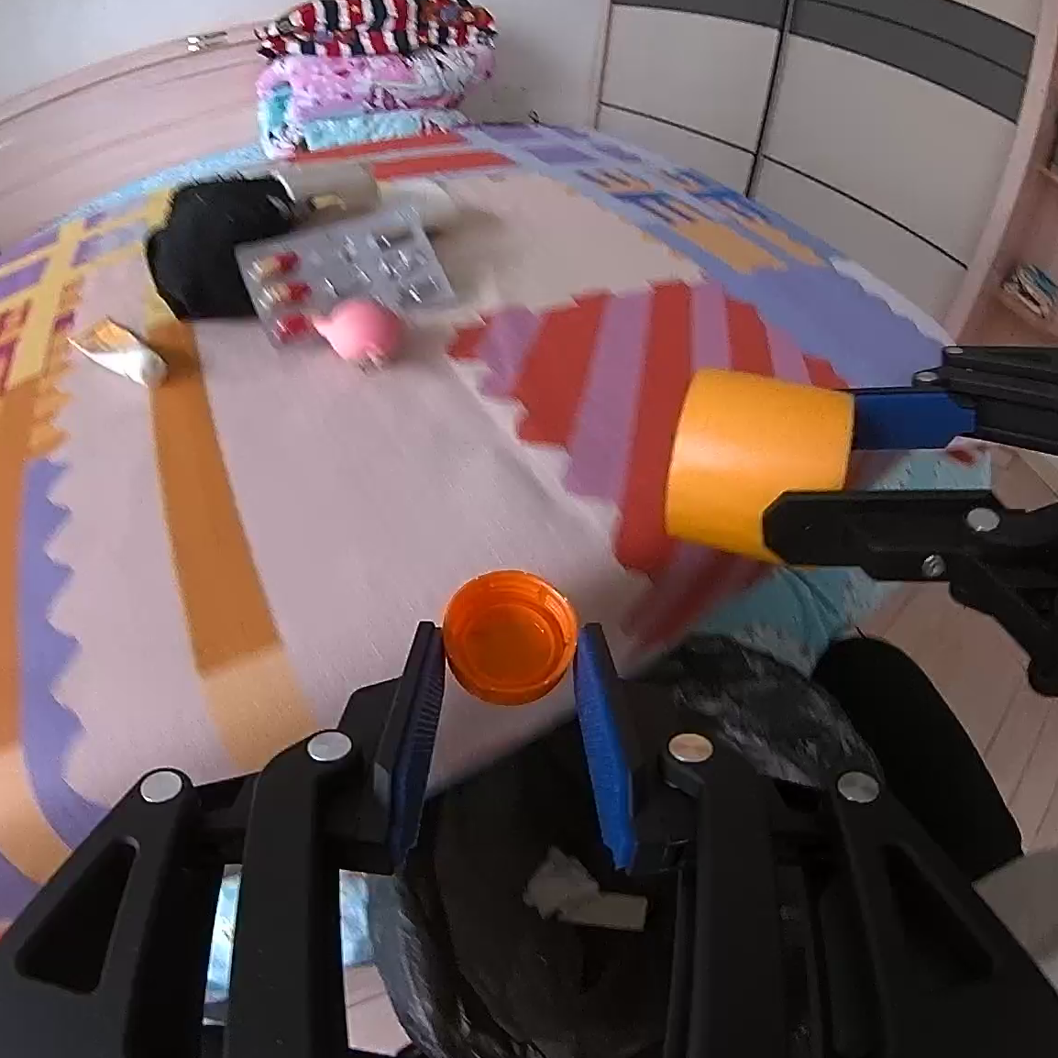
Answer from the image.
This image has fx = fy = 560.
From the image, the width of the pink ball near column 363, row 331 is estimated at 3 cm.
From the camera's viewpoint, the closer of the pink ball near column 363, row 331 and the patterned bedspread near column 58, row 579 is the patterned bedspread.
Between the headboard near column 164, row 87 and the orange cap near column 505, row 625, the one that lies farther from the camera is the headboard.
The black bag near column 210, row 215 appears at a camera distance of 20 cm.
